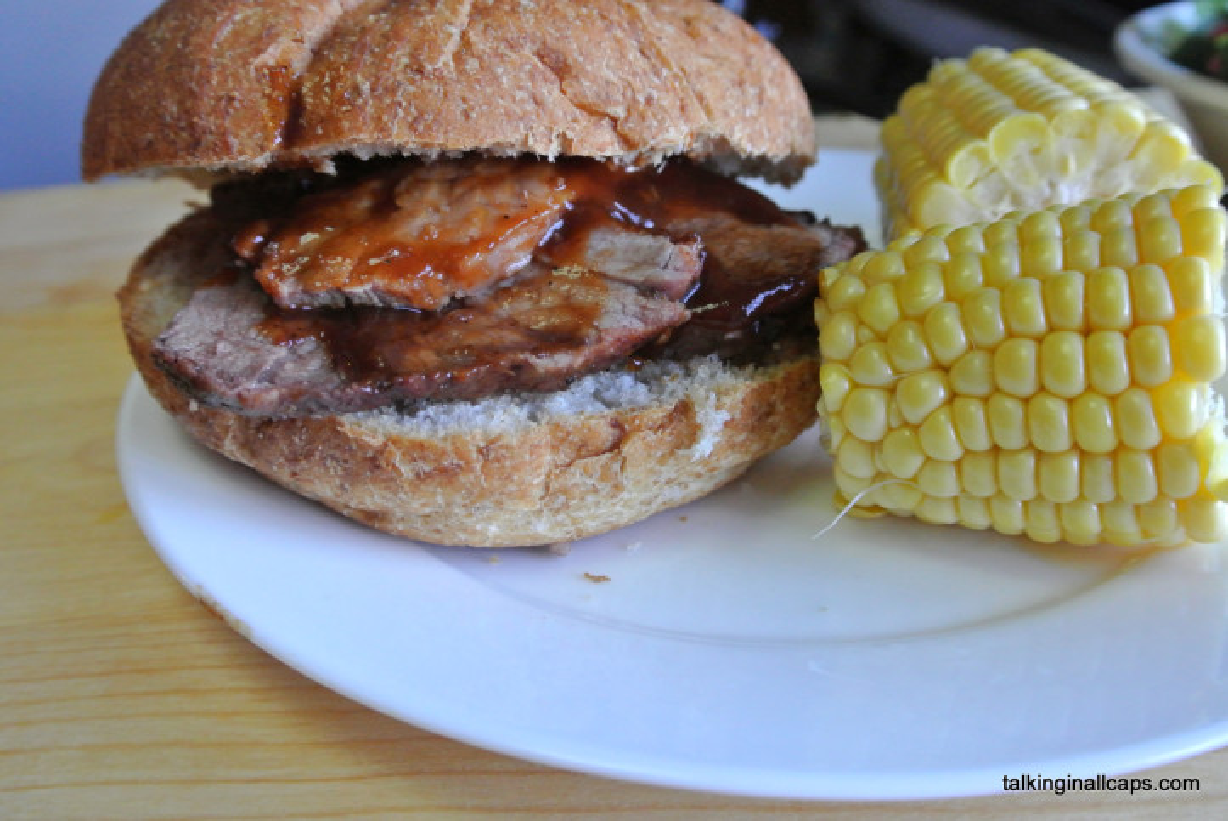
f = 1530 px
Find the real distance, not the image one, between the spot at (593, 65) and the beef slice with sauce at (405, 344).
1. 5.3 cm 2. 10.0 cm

1. 5.3 cm

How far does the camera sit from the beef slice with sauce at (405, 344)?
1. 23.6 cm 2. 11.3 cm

1. 23.6 cm

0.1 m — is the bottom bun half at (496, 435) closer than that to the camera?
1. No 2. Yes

1. No

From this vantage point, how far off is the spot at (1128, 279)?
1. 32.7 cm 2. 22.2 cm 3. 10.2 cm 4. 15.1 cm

2. 22.2 cm

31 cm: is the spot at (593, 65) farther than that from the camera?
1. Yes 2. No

2. No

